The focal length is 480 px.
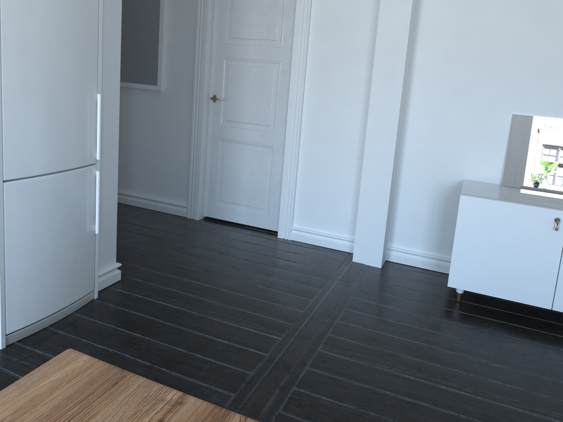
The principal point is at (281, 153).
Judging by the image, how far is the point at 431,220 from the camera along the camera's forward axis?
12.0 ft

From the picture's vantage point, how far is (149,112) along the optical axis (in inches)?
179

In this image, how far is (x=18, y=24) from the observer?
214cm

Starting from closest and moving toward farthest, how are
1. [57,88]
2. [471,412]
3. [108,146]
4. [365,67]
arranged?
[471,412] → [57,88] → [108,146] → [365,67]

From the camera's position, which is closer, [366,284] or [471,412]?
[471,412]

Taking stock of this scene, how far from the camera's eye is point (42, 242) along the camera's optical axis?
7.91ft

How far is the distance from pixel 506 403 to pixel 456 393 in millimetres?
217

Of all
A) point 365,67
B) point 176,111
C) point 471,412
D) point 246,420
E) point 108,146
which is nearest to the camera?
point 246,420

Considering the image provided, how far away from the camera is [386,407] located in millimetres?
2107

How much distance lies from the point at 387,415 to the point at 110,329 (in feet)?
4.76

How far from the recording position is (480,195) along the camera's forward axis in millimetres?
7207

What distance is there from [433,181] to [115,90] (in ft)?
7.65

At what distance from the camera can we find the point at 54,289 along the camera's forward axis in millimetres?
2524

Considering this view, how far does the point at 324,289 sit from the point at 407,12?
77.8 inches

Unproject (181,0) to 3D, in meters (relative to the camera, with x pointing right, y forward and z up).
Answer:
(-0.88, 4.27, 1.35)

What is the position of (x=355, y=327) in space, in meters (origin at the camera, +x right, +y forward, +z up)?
(0.43, 2.77, -0.99)

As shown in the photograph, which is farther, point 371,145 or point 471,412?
point 371,145

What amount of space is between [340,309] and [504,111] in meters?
1.79

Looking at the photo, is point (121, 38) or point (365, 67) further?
point (121, 38)

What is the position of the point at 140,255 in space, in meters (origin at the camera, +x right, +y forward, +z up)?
(-1.04, 3.56, -0.75)

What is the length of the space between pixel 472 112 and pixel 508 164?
44cm

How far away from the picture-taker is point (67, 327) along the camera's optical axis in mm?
2536

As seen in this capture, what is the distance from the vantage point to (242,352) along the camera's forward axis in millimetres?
2433
